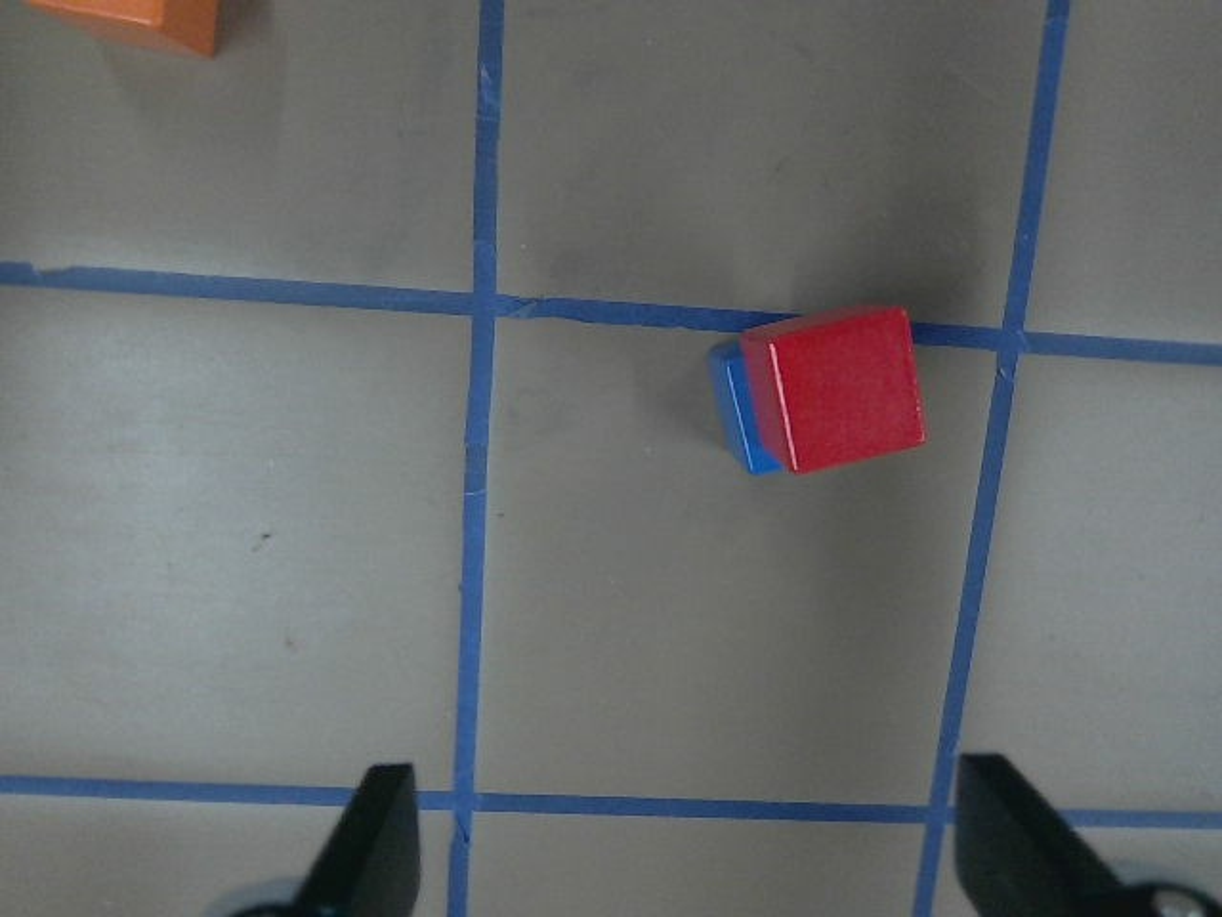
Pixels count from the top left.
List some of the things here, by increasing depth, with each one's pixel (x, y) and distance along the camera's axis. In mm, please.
red cube: [837, 388], 300 mm
blue block: [726, 362], 345 mm

